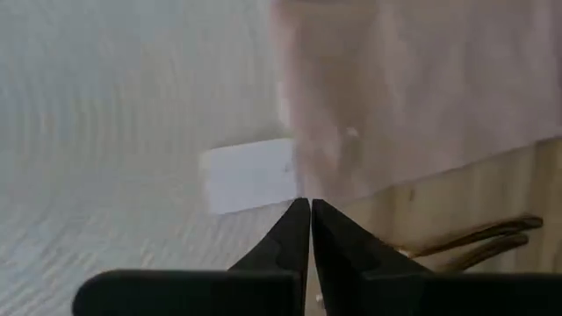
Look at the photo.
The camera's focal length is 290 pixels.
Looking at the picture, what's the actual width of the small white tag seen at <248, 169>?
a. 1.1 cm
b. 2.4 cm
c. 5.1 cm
c.
